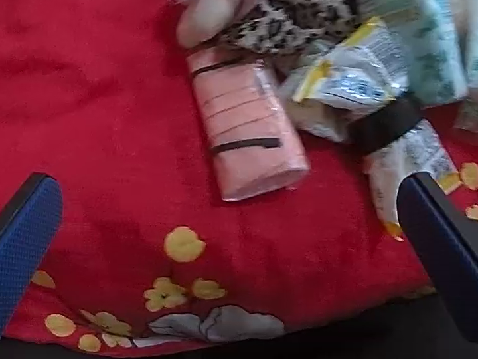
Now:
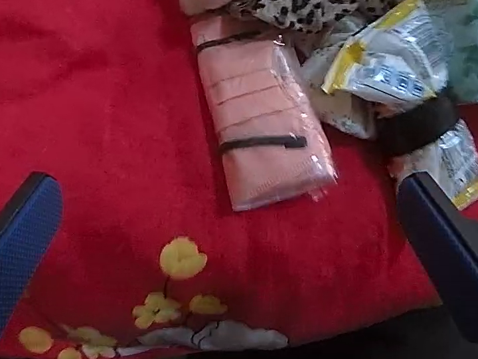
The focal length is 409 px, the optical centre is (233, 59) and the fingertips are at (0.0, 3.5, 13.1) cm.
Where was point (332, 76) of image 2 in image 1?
[303, 89]
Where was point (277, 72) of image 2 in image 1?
[256, 89]
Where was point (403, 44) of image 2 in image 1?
[363, 58]
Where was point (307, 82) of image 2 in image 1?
[284, 96]
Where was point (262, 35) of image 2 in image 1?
[245, 60]
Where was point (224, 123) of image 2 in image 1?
[215, 132]
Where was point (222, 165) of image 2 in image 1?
[213, 166]
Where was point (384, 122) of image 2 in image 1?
[354, 126]
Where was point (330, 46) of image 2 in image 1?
[304, 65]
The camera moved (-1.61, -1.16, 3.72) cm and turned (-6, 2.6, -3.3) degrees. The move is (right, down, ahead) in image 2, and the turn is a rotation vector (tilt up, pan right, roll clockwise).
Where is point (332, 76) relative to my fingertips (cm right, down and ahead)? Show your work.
Match in image 1: (303, 89)
Lens distortion: small
Without the rotation = (303, 89) rotated by (6, -2.6, 3.3) degrees = (283, 49)
Shift in x = 283 - 332 = -49 px
Pixels from centre = 283 - 233 = 50 px
Depth = (focal length * move right - pixels from centre * move ahead) / shift = (409 * (-1.61) - 50 * 3.72) / (-49) = (-658.49 - 186) / (-49) = -844.49 / (-49) = 17.2 cm
Right of the camera ~ 4.3 cm
Down from the camera ~ 0.8 cm
From the fingertips = (right, down, depth) - fingertips = (4.3, 0.8, 17.2) - (0.0, 3.5, 13.1) = (4.3, -2.7, 4.1) cm
Between the fingers? no
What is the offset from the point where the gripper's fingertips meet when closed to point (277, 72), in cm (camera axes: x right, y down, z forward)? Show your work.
Match in image 1: (256, 89)
Lens distortion: small
Without the rotation = (256, 89) rotated by (6, -2.6, 3.3) degrees = (237, 47)
Shift in x = 237 - 277 = -40 px
Pixels from centre = 237 - 233 = 4 px
Depth = (focal length * move right - pixels from centre * move ahead) / shift = (409 * (-1.61) - 4 * 3.72) / (-40) = (-658.49 - 14.88) / (-40) = -673.37 / (-40) = 16.8 cm
Right of the camera = (x - centre x) * depth / focal length = (277 - 233) * 16.8 / 409 = 1.8 cm
Down from the camera = (y - centre y) * depth / focal length = (72 - 59) * 16.8 / 409 = 0.5 cm
From the fingertips = (right, down, depth) - fingertips = (1.8, 0.5, 16.8) - (0.0, 3.5, 13.1) = (1.8, -3.0, 3.7) cm
Between the fingers? no
